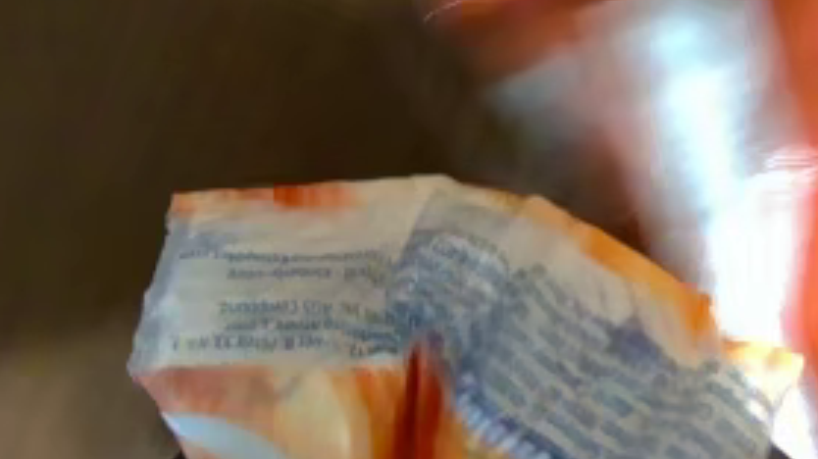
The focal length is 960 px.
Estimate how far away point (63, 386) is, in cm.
12.2
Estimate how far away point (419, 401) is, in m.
0.073
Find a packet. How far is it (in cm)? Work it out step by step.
Position in the image: (472, 413)
Edges: (172, 429), (769, 429)
Span in pixels = 769 - 172 = 597 px
Physical span ≈ 4.6 cm
Depth = focal length × physical span / span in pixels = 960 × 4.6 / 597 = 7.4 cm
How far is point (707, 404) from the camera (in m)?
0.074
